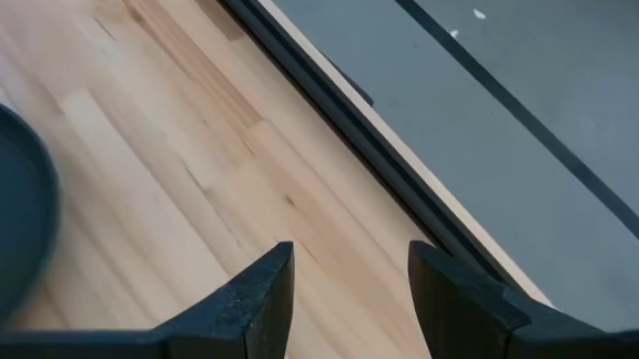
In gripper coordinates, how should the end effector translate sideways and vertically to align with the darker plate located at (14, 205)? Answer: 0.214 meters left, 0.035 meters down
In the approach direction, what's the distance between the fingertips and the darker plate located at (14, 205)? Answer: 0.122 meters
